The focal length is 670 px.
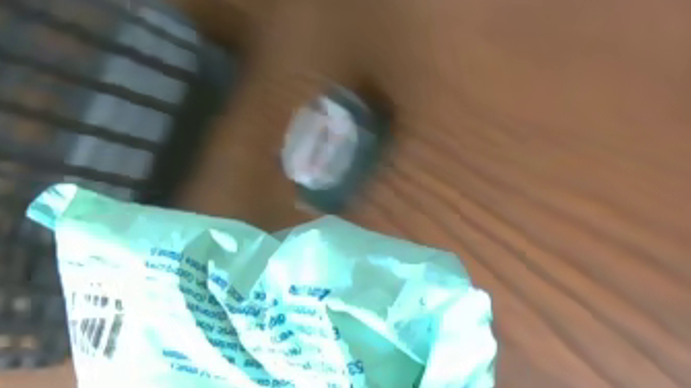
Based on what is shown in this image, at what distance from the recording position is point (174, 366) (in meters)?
0.122

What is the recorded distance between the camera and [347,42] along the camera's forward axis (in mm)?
460

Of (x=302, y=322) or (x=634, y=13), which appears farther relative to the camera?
(x=634, y=13)

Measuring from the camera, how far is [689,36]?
0.264 meters

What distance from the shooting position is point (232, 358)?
0.114 metres

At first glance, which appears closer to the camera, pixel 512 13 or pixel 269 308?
pixel 269 308

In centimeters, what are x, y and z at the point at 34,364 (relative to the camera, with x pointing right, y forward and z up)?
(-27.8, 61.9, -15.3)

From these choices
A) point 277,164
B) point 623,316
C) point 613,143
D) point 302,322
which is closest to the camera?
point 302,322

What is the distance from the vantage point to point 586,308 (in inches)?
10.67

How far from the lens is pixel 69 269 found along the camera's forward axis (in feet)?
0.452

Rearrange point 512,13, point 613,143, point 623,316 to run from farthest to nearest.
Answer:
point 512,13 → point 613,143 → point 623,316

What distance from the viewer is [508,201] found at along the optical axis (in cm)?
31.7

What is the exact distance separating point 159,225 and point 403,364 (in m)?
0.063

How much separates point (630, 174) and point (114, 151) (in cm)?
42.0

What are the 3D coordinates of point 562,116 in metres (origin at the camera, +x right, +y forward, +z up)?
(0.101, 0.305, 0.036)

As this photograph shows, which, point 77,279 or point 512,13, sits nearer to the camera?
point 77,279

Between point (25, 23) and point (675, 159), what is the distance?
16.79 inches

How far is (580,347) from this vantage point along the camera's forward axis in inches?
10.60

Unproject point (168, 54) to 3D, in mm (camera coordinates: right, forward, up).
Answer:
(-142, 550, 113)

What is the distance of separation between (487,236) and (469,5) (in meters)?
0.137

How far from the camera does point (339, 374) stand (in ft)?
0.269

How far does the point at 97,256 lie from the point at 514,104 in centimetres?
24.5

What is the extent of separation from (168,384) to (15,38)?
428mm
